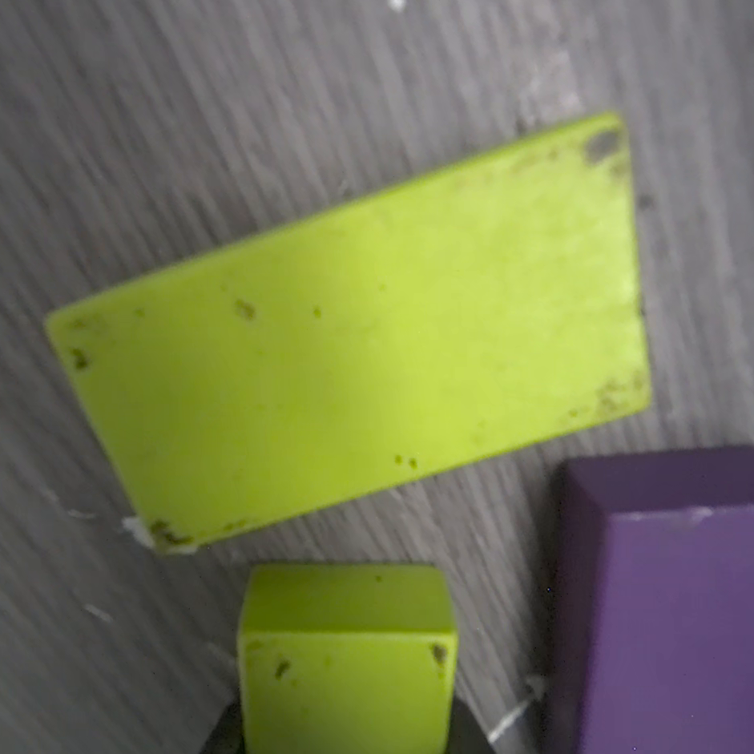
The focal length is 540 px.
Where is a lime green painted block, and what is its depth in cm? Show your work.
Location: (347, 634)
Opposite edges: (246, 741), (445, 741)
Apparent size = 445 − 246 = 199 px
True size ≈ 2.9 cm
Distance from the camera = focal length × true size ÷ apparent size = 540 × 2.9 ÷ 199 = 7.9 cm
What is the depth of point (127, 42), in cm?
6.0
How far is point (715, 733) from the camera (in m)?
0.078
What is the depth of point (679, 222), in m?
0.067
